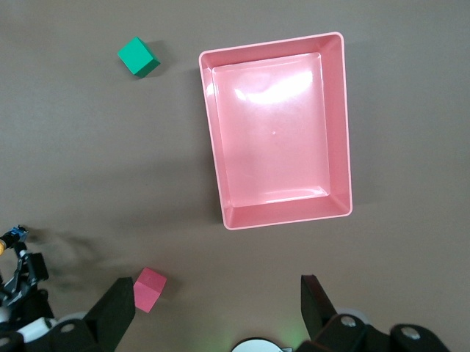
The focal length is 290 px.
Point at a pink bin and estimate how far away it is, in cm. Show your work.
Pixel: (275, 94)
Edges: (270, 43), (295, 220)
Span in pixels = sqrt((295 - 270)^2 + (220 - 43)^2) = 179 px
True span: about 32.4 cm
Distance from the camera = focal length * true span / span in pixels = 290 * 32.4 / 179 = 52.5 cm
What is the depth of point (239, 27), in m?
0.548
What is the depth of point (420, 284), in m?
0.668
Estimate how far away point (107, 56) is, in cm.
56.5
